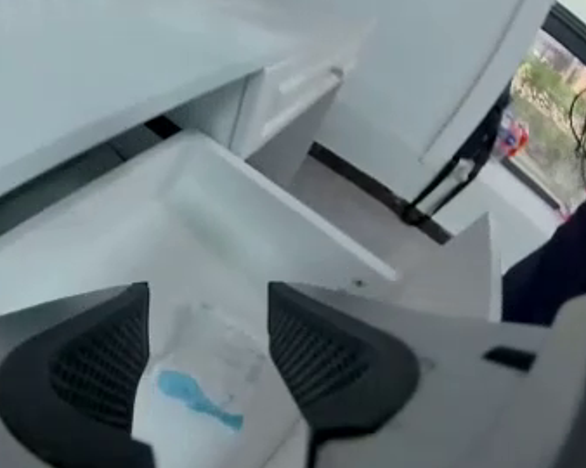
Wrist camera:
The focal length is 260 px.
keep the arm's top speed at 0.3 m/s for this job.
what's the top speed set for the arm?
the arm's top speed is set to 0.3 m/s.
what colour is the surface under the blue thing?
white
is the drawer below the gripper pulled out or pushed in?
it's pulled out.
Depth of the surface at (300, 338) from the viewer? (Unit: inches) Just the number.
3.6
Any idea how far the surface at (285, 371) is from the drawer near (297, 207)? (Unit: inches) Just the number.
8.2
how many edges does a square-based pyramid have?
eight edges
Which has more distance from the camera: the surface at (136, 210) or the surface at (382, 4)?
surface at (382, 4)
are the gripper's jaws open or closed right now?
they're open
